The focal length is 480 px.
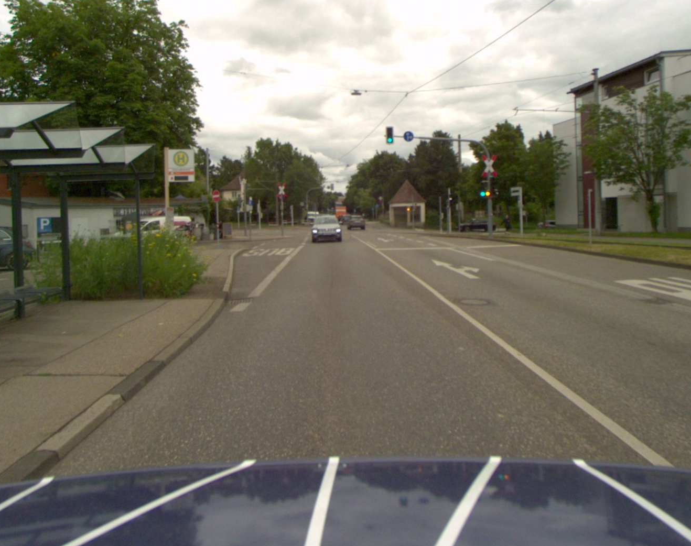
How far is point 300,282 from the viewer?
12.8 m

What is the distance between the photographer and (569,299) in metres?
9.38

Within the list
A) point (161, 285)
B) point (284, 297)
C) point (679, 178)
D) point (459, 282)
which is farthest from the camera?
point (679, 178)

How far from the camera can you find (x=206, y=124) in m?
35.7

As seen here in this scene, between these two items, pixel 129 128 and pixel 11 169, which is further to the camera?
pixel 129 128

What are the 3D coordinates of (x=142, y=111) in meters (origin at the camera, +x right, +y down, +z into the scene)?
(-12.69, -10.05, 28.43)

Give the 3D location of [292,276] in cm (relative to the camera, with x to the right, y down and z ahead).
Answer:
(-157, 5, 1392)

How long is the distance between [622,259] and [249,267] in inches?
469

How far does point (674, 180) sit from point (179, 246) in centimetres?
3017

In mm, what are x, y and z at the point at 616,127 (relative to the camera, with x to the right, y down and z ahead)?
(16416, -8959, 28634)

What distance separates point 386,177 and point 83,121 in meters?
54.5

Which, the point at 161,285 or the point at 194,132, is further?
the point at 194,132

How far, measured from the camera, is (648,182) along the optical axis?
3032 cm

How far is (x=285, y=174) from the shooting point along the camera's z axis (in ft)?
251

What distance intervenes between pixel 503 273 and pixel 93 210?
2288 cm

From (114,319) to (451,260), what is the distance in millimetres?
11913

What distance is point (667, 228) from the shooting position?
96.0 ft

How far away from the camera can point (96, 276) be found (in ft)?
29.0

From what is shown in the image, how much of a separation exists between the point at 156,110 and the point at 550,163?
31724 mm

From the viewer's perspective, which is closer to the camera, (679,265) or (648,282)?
(648,282)

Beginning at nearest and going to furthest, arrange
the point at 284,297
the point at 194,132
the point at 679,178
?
the point at 284,297, the point at 679,178, the point at 194,132

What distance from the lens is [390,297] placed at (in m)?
9.85

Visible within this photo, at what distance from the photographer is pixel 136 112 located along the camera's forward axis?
92.9 feet
